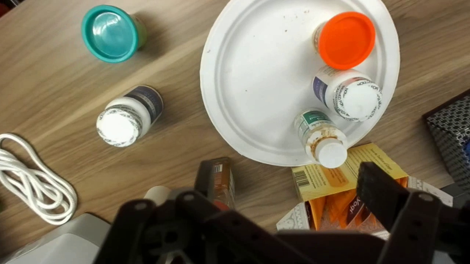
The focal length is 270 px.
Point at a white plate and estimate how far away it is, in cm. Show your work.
Position in the image: (261, 62)
Opposite edges: (201, 83), (396, 83)
Span in the image = 396 - 201 = 195 px
Actual span: about 21.9 cm
Distance from the camera = focal length * actual span / span in the image = 270 * 21.9 / 195 = 30.3 cm
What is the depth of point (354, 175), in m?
0.303
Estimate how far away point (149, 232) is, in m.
0.101
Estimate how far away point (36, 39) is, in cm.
30.4
